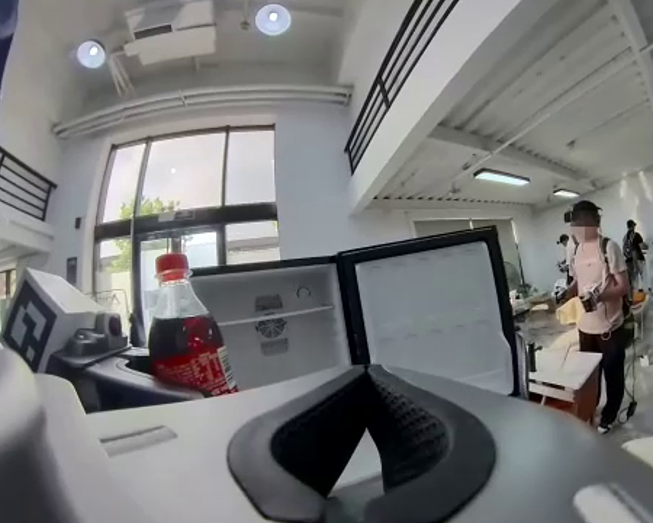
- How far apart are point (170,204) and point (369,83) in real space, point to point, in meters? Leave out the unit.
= 3.75
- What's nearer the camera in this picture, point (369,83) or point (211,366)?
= point (211,366)
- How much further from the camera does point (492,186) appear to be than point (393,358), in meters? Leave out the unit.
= 2.47
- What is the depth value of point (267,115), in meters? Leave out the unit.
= 3.70
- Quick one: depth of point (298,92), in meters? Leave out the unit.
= 3.51
